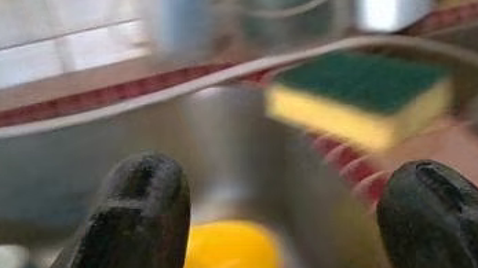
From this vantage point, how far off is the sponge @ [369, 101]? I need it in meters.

0.336 m

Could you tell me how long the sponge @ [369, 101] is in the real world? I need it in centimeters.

11.1 cm

